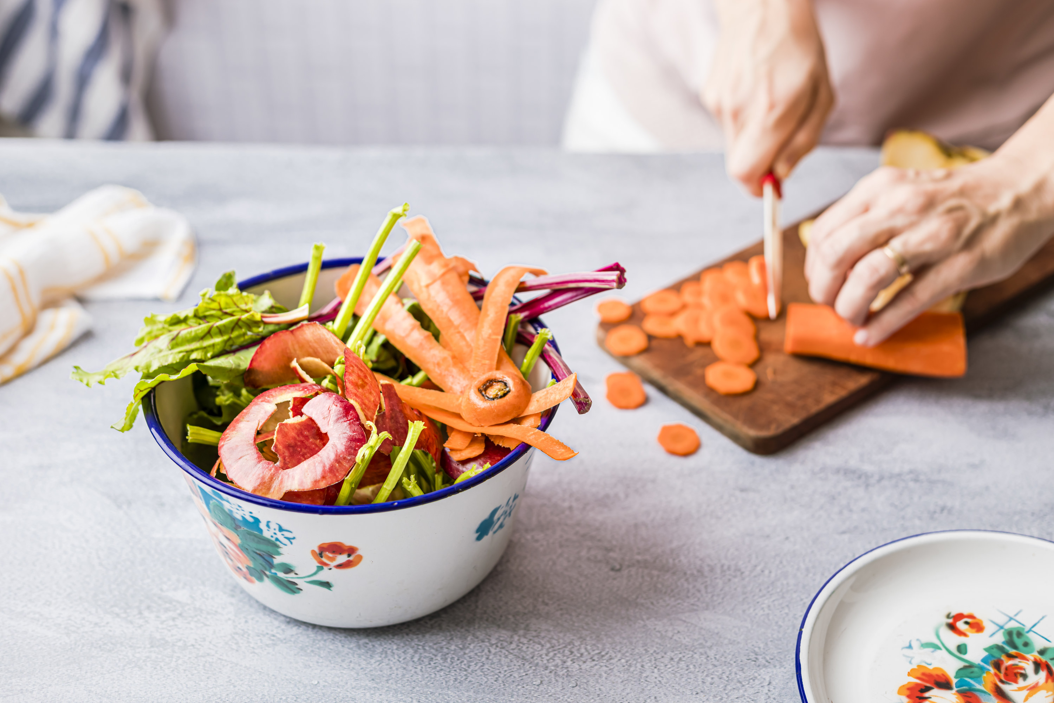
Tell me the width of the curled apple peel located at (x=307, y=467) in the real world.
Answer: Roughly 2.2 in
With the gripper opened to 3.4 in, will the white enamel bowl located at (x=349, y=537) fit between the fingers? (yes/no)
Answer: No
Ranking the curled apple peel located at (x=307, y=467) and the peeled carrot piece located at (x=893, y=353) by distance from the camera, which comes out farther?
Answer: The peeled carrot piece
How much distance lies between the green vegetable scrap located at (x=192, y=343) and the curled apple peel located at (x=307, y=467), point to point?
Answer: Roughly 3.6 in
